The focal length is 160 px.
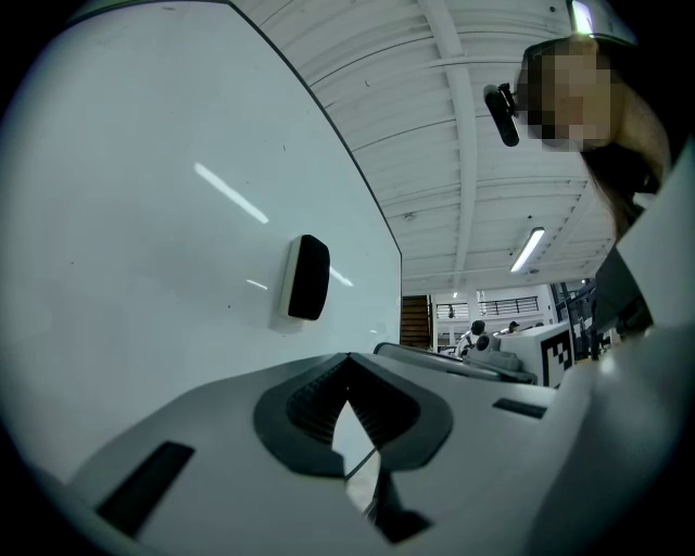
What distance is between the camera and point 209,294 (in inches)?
5.04

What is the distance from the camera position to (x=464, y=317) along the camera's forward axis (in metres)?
3.71

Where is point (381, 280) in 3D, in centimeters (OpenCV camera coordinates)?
(11.6, 1.3, 55.8)

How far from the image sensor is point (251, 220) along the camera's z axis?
17.2cm

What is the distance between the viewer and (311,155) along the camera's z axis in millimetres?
272

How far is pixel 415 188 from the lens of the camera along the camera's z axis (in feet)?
5.37

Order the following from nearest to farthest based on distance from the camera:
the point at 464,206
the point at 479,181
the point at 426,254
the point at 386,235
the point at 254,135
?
1. the point at 254,135
2. the point at 386,235
3. the point at 479,181
4. the point at 464,206
5. the point at 426,254

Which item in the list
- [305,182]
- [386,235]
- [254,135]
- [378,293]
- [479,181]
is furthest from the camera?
[479,181]

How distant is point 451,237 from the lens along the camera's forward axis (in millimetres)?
2202

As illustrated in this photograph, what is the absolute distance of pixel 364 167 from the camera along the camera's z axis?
150.1cm

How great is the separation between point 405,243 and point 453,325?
9.908ft

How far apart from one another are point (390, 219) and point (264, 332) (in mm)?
2249

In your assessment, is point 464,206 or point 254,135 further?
point 464,206

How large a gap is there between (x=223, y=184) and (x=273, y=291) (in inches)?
5.46

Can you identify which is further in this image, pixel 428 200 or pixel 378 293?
pixel 428 200

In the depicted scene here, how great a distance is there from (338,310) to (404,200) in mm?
1935

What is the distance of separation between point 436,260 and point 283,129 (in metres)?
3.09

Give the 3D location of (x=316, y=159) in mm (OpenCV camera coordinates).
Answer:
(-64, -239, 287)

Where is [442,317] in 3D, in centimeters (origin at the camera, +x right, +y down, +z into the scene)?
(250.8, 108.3, 394.5)

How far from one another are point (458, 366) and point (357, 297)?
0.30m

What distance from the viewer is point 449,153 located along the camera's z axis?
1187mm

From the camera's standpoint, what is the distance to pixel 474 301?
3.31m

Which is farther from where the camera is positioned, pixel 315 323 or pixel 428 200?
pixel 428 200
